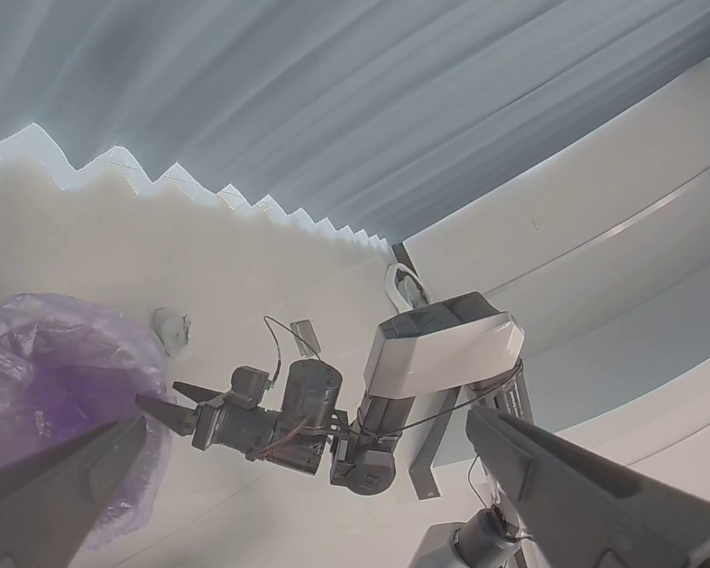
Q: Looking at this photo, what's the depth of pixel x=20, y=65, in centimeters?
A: 28.4 cm
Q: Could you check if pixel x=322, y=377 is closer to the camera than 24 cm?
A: no
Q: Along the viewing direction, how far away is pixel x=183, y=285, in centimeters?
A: 72.2 cm
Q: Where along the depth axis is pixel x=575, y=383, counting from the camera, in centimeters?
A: 152.0 cm
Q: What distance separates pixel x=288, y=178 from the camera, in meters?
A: 1.014 m
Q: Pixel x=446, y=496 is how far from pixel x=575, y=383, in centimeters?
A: 80.5 cm
